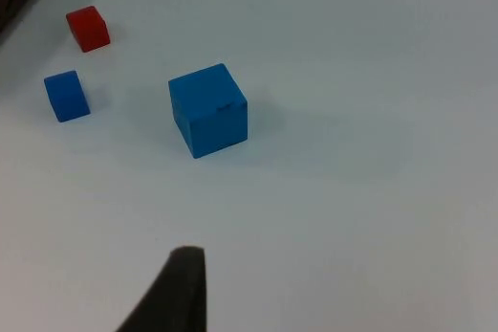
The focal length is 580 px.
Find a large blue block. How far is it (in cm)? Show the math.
Pixel: (207, 111)
Edge pixels: (195, 71), (224, 148)
Span in pixels = sqrt((224 - 195)**2 + (148 - 71)**2) = 82 px
Real span ~ 6.9 cm
Distance from the camera = focal length * real span / span in pixels = 580 * 6.9 / 82 = 48.8 cm
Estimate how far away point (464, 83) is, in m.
0.534
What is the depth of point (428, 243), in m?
0.428
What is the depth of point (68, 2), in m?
0.622
